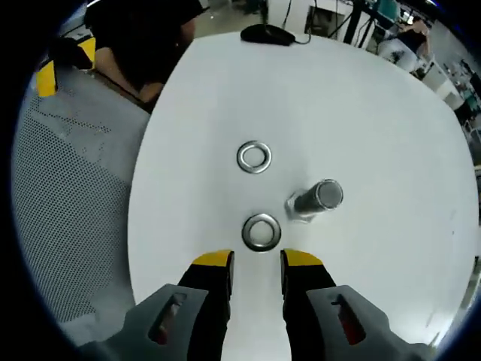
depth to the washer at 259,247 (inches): 5.4
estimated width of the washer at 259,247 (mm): 36
